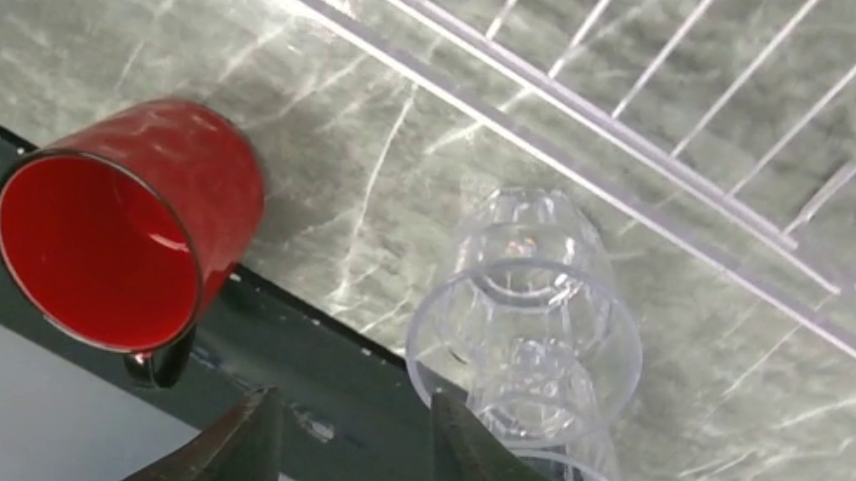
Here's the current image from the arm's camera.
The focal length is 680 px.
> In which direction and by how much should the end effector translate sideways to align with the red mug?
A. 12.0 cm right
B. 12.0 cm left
B.
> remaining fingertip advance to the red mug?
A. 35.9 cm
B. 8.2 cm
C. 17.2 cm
C.
